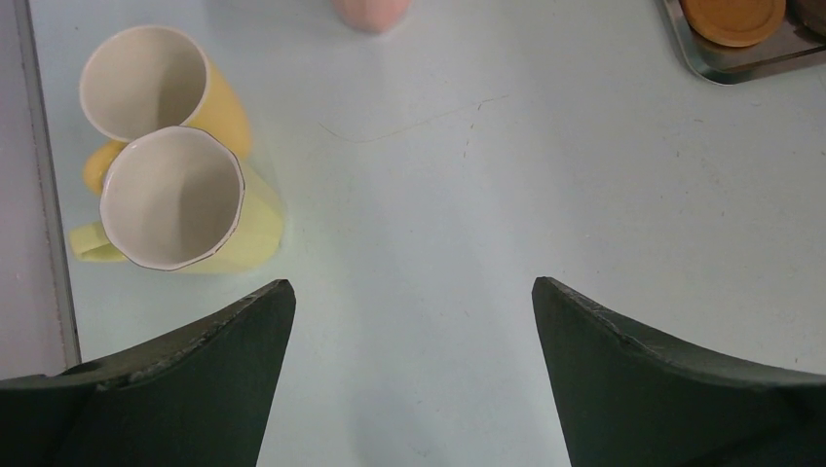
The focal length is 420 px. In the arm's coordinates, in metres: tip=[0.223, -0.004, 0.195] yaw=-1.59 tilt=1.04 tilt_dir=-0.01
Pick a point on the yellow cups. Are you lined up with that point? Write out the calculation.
Yellow cups: at (176, 195)
Spot straight below the gripper: (417, 299)
Offset right in the picture ≈ -0.145 m
Offset up in the picture ≈ 0.060 m
Picture right, in the arm's axes = (cos(yaw), sin(yaw)) = (cos(-1.59), sin(-1.59)) = (-0.019, -1.000)
Picture up, in the arm's axes = (-sin(yaw), cos(yaw)) = (1.000, -0.019)
Move = offset right × picture right + offset up × picture up = -0.145 × (-0.019, -1.000) + 0.060 × (1.000, -0.019) = (0.063, 0.144) m
Target = tip + move = (0.223, -0.004) + (0.063, 0.144) = (0.286, 0.140) m
Length of the move = √(0.063² + 0.144²) = 0.157 m
Lined up (within 0.02 m)? 0.157 ≥ 0.02, so no
